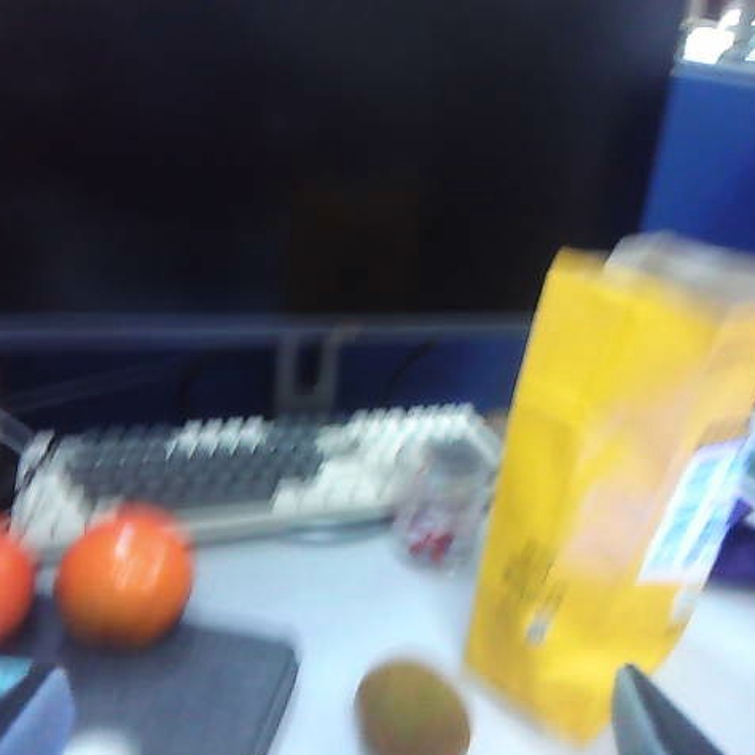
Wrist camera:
From the wrist camera's view, toward which side should the bag near (625, 480) be moved to get in line with the gripper?
left
Should the bag near (625, 480) go down or up in the frame in order to reach the kiwifruit near (410, 711)?
down
Horizontally, relative to the bag near (625, 480), is the kiwifruit near (410, 711) left or right in the picture?
left
